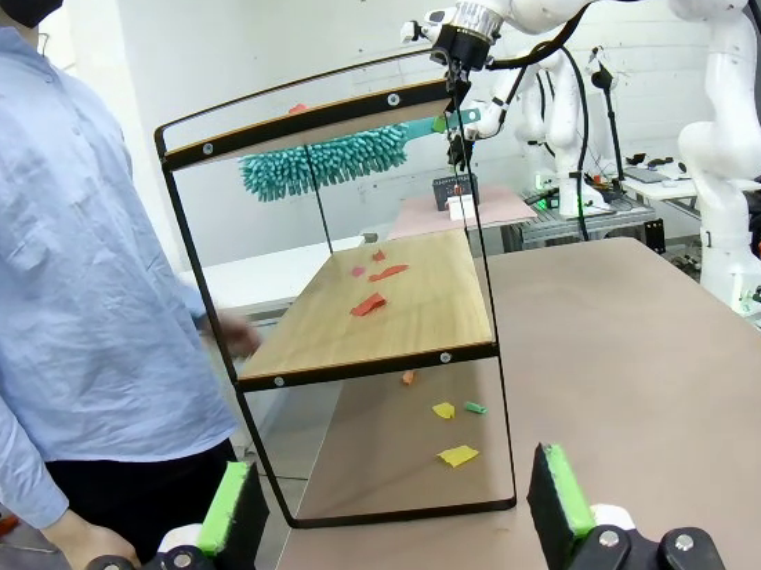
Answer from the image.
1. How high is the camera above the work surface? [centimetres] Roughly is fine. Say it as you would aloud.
thirty-one centimetres
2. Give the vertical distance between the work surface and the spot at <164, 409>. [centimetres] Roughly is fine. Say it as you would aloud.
six centimetres
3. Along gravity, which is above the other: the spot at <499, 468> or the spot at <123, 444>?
the spot at <123, 444>
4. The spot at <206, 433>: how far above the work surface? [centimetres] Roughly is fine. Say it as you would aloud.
zero centimetres
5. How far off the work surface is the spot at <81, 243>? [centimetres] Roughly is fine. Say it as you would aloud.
twenty-nine centimetres
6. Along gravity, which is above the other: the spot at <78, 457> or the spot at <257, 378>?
the spot at <257, 378>
